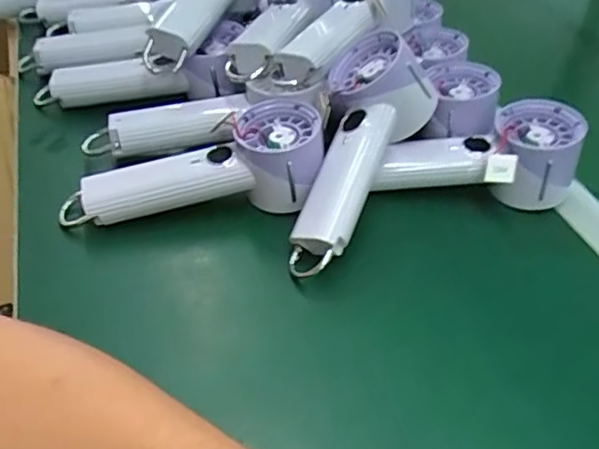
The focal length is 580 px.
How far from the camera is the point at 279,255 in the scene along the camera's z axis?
1.300 ft

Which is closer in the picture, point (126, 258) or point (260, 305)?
point (260, 305)

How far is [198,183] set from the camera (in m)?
0.415

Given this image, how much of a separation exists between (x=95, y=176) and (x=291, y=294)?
0.545 feet

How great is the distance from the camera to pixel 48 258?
0.427 m

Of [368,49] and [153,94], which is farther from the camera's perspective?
[153,94]

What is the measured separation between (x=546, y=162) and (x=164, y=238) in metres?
0.276

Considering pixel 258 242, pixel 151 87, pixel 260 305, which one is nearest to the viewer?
pixel 260 305

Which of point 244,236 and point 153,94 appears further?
point 153,94

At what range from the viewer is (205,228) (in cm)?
42.4

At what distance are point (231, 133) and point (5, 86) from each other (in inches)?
10.84

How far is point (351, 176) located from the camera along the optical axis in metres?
0.398

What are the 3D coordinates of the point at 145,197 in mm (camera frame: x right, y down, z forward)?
(-109, -19, 410)

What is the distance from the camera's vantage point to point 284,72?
1.453 feet

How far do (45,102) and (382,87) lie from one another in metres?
0.305

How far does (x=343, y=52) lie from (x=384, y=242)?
151 mm

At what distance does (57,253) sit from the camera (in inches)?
16.71

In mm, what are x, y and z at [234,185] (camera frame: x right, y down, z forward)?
(-47, -29, 422)

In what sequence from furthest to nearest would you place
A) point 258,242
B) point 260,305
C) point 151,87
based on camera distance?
point 151,87, point 258,242, point 260,305

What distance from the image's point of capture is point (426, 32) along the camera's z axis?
0.535 m

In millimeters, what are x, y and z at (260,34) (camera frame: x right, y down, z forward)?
(-34, -164, 501)

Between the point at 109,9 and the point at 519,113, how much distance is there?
0.389m

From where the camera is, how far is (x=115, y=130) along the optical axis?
44.8cm
